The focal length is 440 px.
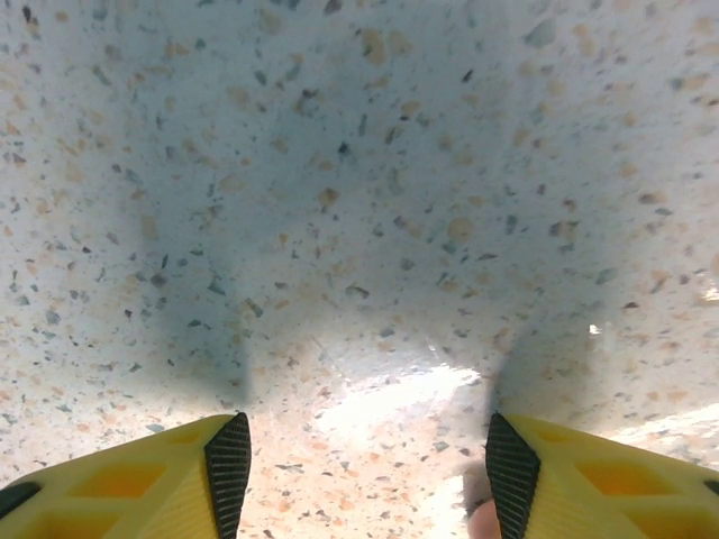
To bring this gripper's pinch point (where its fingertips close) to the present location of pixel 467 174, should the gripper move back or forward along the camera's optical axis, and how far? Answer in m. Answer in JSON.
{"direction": "back", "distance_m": 0.017}

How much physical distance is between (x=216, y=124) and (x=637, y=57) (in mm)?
69

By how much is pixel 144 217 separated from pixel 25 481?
0.156 feet

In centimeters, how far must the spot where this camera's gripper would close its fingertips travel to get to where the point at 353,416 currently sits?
0.7

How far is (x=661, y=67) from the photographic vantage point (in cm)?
6.7

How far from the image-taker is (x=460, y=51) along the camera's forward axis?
69 millimetres

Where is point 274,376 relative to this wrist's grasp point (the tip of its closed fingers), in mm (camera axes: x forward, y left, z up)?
(4, 20, 12)

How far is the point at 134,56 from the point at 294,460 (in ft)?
0.30

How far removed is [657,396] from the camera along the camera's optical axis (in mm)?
89

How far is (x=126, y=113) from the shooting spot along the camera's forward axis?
7.9 centimetres

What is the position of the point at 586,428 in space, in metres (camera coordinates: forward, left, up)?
(0.094, -0.049, -0.033)

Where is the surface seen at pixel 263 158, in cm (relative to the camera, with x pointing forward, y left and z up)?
(7.9, 1.8, 2.1)

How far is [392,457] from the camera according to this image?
4.04 inches

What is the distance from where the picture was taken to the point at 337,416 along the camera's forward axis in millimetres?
100

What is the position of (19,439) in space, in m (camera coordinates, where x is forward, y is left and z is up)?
(0.114, 0.089, -0.043)

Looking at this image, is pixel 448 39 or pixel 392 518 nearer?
pixel 448 39

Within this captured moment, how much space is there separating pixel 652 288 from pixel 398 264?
0.05 metres

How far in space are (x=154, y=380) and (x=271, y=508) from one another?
0.05 m

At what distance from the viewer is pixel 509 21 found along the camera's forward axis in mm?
67

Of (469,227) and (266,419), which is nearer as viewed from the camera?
(469,227)

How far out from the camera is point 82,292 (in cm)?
9.4

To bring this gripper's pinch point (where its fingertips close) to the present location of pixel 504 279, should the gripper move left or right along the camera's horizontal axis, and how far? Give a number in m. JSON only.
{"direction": "right", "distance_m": 0.026}

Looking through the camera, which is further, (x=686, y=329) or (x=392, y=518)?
(x=392, y=518)

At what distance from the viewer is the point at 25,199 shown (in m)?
0.09
